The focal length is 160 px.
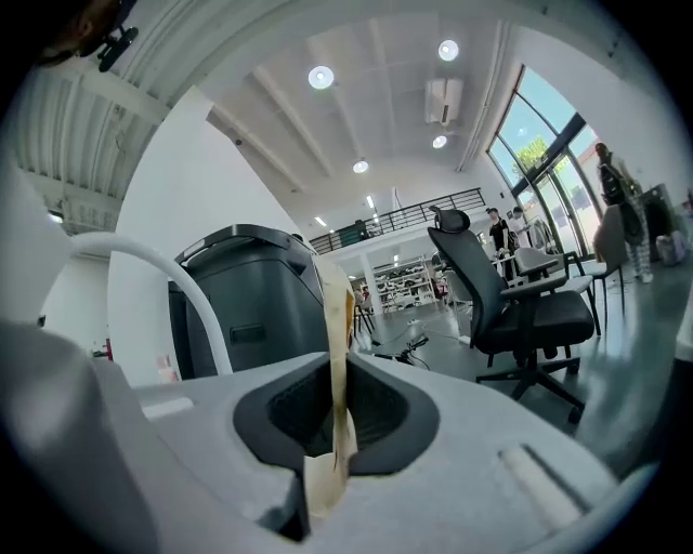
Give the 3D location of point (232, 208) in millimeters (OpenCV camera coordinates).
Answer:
(-1424, -839, 1754)

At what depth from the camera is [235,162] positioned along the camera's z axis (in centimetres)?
199.3

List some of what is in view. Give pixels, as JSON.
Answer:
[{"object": "beige toothbrush", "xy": [338, 315]}]

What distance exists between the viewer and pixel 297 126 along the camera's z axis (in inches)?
141.18

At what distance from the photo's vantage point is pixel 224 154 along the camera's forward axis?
69.76 inches

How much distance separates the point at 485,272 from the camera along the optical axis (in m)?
0.710

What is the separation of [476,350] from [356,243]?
4.837 meters

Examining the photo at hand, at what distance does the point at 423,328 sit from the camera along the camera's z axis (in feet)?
8.595

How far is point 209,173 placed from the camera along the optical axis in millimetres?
1448

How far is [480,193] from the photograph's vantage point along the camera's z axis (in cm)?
448.4

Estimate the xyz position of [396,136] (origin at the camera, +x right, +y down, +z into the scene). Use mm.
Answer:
(1631, -4310, 4103)

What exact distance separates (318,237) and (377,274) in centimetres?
266.2

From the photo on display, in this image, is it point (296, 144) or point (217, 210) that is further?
point (296, 144)

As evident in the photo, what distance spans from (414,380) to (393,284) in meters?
5.594

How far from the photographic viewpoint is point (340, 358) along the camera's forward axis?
0.094 meters

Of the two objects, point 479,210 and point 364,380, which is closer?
point 364,380

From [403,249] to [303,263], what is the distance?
5352 millimetres

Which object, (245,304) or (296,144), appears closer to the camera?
(245,304)
